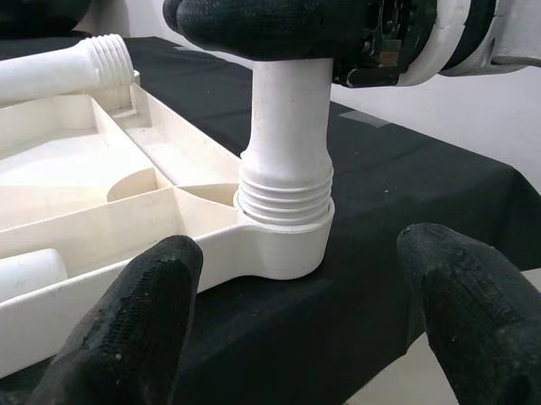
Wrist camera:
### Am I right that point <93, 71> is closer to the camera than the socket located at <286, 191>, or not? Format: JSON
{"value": false}

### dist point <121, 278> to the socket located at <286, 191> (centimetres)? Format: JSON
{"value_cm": 12.2}

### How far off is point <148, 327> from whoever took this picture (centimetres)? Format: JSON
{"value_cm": 6.8}

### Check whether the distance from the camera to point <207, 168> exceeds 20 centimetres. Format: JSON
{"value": true}

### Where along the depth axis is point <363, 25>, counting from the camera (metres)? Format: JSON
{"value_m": 0.138}

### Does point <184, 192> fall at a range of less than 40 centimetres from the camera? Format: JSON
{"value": true}

